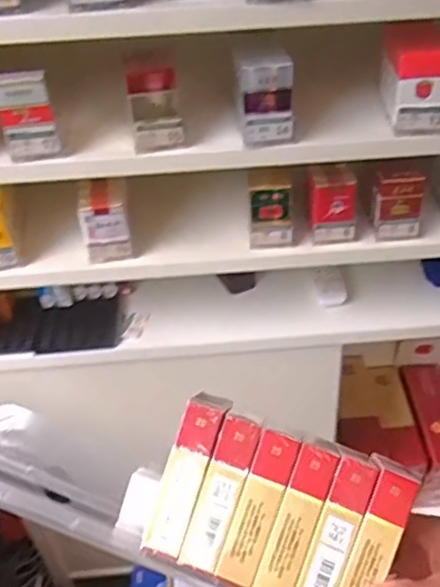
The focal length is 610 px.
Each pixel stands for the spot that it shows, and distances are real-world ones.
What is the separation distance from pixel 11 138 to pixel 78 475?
0.599m

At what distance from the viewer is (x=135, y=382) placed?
1045mm

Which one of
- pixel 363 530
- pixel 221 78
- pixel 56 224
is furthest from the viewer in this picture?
pixel 56 224

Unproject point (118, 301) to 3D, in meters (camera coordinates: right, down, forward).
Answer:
(-0.167, 0.012, 1.024)

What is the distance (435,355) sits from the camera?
5.186ft

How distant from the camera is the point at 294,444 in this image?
35.9cm

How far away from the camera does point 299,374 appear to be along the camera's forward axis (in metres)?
1.017

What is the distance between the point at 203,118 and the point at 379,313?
41.4 cm

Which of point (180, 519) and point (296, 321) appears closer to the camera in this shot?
point (180, 519)

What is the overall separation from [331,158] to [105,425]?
60.8 centimetres

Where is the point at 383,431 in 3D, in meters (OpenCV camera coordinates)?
(0.375, 0.315, 1.405)

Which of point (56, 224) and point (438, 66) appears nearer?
point (438, 66)

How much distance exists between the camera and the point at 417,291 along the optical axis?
38.94 inches

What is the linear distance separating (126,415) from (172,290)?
23.2 cm

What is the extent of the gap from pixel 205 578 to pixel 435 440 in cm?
117.2

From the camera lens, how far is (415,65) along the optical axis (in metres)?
0.668

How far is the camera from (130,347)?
958 millimetres

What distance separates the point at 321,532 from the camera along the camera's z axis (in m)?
0.354

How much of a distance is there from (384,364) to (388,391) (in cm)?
9.4

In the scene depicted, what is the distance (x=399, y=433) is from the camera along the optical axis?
1.411 m

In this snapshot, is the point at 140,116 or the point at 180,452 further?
the point at 140,116

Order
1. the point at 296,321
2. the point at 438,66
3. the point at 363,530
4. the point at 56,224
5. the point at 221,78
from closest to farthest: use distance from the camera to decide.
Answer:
the point at 363,530 → the point at 438,66 → the point at 221,78 → the point at 56,224 → the point at 296,321

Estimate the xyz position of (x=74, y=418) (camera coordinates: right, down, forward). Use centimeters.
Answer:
(-24.5, 20.9, 105.5)
